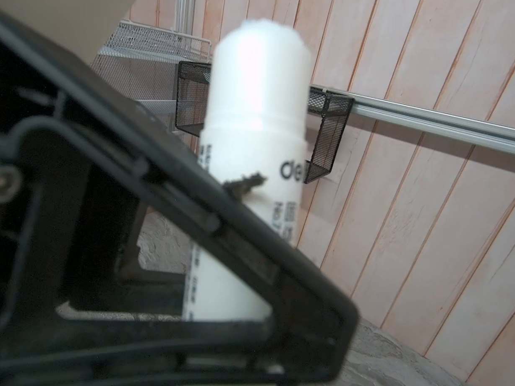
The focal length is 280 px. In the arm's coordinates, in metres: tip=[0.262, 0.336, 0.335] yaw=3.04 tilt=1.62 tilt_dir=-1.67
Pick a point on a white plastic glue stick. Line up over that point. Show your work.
White plastic glue stick: pixel (254, 134)
Where the gripper would land: (218, 356)
Offset right in the picture ≈ -0.003 m
Offset up in the picture ≈ -0.009 m (measured in the arm's xy plane; from this camera angle, the point appears above the landing spot)
Picture right, in the arm's axes = (cos(yaw), sin(yaw)) = (cos(3.04), sin(3.04)) = (-0.995, 0.101)
Picture up, in the arm's axes = (-sin(yaw), cos(yaw)) = (-0.101, -0.995)
Move = offset right * picture right + offset up * picture up = -0.003 * (-0.995, 0.101) + (-0.009) * (-0.101, -0.995) = (0.004, 0.009) m
Target = tip + move = (0.262, 0.336) + (0.004, 0.009) = (0.266, 0.345) m
Distance to move = sqrt(0.004^2 + 0.009^2) = 0.010 m
Lined up to begin with (within 0.02 m)? 0.010 < 0.02, so yes
